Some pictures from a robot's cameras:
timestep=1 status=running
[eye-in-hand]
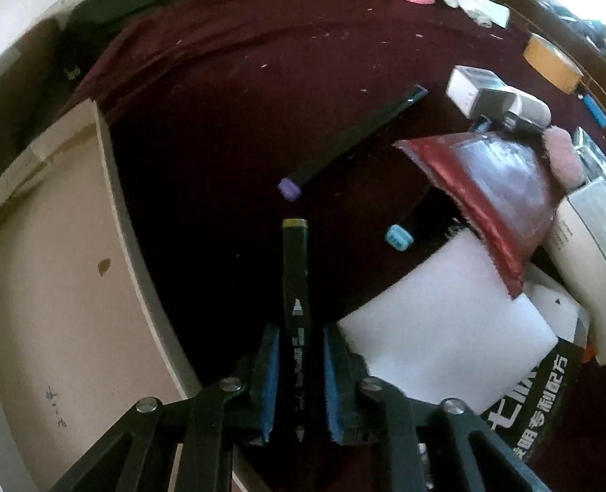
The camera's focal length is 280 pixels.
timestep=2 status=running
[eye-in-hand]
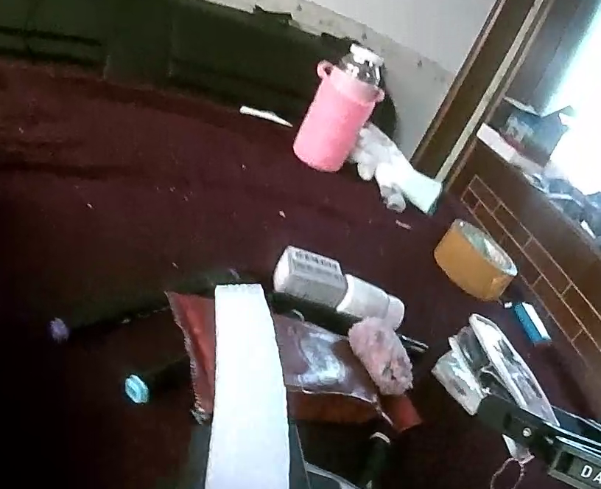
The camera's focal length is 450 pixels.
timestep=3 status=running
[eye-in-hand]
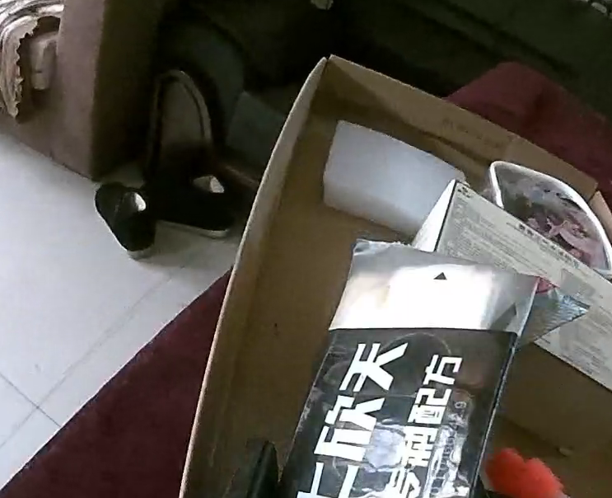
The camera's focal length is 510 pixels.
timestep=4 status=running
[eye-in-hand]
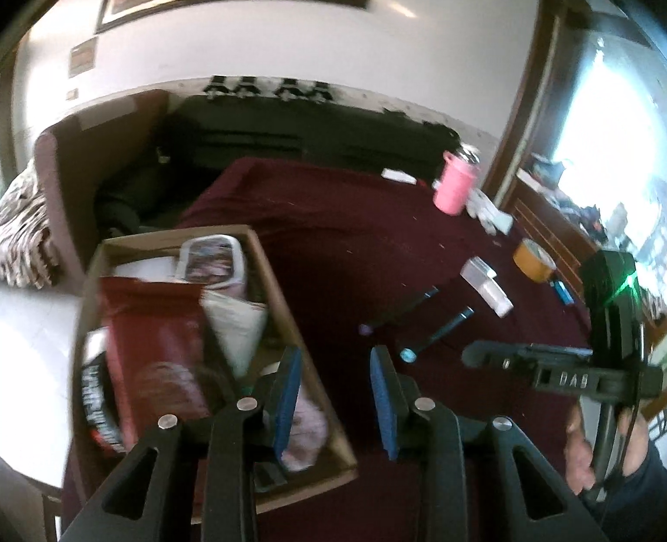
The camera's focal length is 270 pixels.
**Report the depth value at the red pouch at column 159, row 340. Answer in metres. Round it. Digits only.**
0.14

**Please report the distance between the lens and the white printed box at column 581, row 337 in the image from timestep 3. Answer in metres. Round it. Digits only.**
0.16

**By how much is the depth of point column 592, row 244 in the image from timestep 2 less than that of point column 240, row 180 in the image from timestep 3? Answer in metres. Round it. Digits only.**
0.24

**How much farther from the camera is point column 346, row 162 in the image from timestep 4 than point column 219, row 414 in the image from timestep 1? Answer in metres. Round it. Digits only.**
1.33

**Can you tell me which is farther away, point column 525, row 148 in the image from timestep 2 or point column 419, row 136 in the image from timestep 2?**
point column 419, row 136 in the image from timestep 2

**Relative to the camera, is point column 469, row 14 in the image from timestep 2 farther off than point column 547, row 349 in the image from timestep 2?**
yes

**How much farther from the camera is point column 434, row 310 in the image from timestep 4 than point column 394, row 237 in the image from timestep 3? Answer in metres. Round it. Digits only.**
0.10

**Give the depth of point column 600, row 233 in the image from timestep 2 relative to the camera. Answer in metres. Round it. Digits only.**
1.02

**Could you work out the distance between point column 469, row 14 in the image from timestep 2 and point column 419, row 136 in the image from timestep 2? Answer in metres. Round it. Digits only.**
0.64

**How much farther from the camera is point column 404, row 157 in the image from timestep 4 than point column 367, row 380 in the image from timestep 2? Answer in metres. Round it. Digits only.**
1.16

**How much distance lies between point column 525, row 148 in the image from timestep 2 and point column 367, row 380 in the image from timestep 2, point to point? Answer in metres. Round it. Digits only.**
1.27

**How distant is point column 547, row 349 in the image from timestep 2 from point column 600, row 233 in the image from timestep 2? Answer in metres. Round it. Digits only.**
0.72

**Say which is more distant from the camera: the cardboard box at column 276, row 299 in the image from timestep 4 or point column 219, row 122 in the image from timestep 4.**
point column 219, row 122 in the image from timestep 4

